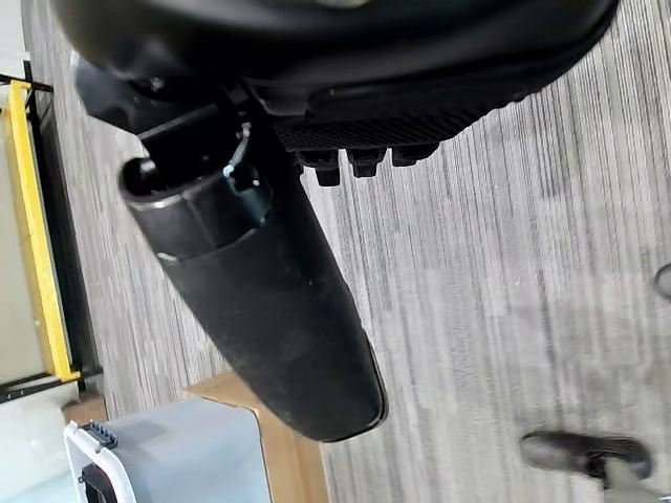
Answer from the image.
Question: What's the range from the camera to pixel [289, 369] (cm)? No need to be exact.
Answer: It's roughly 8 cm from the lens.

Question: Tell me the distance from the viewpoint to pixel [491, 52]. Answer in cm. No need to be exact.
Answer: It's roughly 5 cm from the lens.

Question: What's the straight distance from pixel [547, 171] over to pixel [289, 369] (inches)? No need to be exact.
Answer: It's about 25 in.

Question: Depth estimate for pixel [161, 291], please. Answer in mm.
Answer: Its depth is about 1627 mm.

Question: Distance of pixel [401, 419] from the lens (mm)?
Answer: I'd say 777 mm.

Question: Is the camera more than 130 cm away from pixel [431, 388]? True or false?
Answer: false

